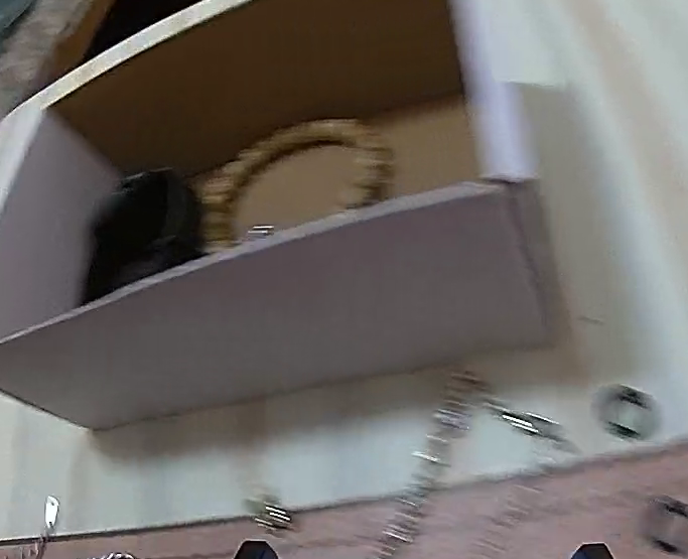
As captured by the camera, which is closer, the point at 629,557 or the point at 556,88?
the point at 629,557

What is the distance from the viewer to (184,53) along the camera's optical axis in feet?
0.735

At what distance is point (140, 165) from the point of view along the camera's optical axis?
26.9cm

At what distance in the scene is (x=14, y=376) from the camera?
0.182 m

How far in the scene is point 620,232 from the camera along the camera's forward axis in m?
0.179

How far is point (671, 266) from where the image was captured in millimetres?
166

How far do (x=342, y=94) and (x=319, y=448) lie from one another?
0.137 m

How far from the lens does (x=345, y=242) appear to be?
0.131m

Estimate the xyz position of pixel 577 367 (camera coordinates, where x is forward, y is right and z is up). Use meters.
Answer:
(0.162, 0.064, -0.023)

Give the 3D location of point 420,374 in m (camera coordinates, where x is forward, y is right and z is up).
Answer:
(0.181, 0.023, -0.028)

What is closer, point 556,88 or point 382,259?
point 382,259

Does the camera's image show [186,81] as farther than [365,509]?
Yes

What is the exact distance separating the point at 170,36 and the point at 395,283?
0.470ft

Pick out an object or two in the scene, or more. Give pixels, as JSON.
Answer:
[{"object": "ring", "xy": [626, 410]}, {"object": "thin chain", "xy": [387, 555]}]

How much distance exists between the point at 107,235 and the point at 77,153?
0.135 feet

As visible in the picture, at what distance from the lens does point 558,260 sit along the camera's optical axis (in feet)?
0.598

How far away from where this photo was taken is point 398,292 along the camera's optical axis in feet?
0.482

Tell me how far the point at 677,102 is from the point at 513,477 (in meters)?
0.148
